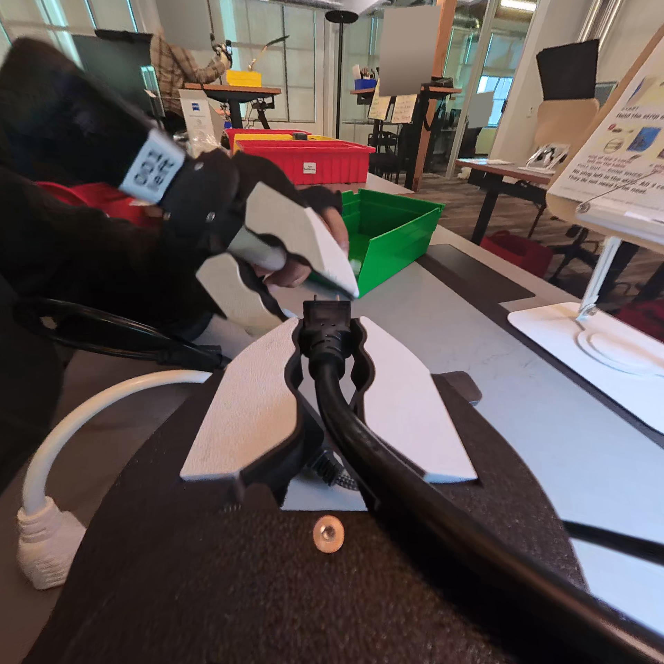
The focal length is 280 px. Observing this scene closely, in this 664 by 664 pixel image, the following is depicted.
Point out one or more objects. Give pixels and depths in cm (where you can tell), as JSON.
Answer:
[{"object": "black three-prong plug", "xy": [326, 323], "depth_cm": 12.6}, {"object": "white cord", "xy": [108, 391]}, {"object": "grey table", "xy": [467, 341], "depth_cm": 38.0}, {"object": "green bin", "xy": [395, 233], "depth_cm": 43.7}, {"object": "thick black cord", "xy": [359, 431]}, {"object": "instruction stand", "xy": [592, 344], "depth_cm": 36.6}]

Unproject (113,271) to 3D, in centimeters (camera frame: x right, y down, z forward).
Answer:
(-24.9, -6.9, 31.9)

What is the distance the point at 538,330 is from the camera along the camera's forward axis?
0.400 m

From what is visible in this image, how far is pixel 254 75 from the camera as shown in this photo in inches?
92.49

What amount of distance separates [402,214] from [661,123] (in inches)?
15.09

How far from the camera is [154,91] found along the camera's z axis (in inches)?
89.63

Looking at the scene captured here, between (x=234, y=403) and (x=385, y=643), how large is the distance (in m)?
0.058

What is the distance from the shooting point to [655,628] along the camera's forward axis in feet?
0.552

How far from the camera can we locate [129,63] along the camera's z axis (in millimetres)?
4237

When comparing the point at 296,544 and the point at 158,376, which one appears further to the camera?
the point at 158,376

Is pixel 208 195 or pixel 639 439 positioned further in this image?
pixel 639 439

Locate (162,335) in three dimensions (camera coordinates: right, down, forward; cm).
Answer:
(-14.0, 0.3, 23.0)

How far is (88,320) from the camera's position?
34.8 cm

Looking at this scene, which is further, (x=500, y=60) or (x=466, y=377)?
(x=500, y=60)

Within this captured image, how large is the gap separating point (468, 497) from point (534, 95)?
5.952 metres

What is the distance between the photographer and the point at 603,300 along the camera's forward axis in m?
1.863

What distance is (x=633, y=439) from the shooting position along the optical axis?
0.270 meters

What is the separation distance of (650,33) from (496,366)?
540.5cm
